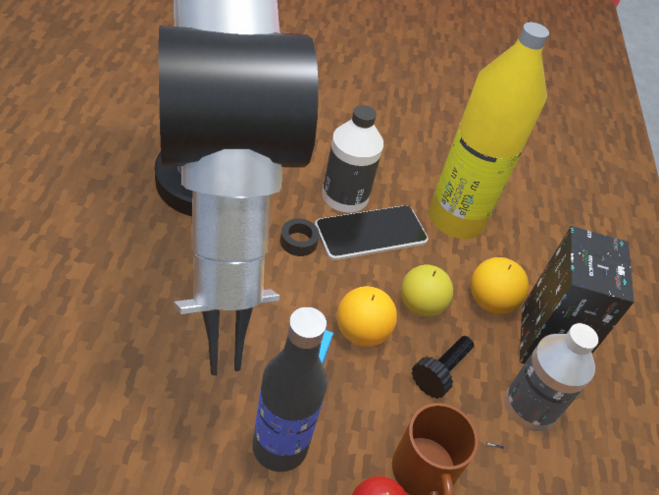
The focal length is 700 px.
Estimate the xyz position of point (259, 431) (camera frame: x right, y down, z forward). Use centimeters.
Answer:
(-6.9, 18.1, 68.9)

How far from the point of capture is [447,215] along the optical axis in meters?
0.966

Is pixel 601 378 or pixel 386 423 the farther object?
pixel 601 378

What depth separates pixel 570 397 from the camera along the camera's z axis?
0.743 m

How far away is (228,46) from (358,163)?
0.418m

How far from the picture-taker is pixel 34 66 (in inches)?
42.84

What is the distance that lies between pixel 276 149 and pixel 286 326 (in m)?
0.353

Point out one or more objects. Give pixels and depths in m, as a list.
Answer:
- phone (370,232): 0.957 m
- bolt (437,370): 0.780 m
- bottle (353,162): 0.915 m

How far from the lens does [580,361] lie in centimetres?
71.6

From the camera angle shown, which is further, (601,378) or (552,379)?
(601,378)

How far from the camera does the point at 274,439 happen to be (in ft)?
2.213

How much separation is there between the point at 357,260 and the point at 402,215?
0.108 m

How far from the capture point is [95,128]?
1019mm

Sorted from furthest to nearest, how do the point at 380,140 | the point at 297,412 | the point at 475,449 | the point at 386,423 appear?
the point at 380,140, the point at 386,423, the point at 475,449, the point at 297,412

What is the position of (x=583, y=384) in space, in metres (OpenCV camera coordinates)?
(0.269, 0.144, 0.727)

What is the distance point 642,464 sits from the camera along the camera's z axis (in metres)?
0.795

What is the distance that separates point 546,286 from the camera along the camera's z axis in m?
0.833

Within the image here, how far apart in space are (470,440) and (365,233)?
1.118ft
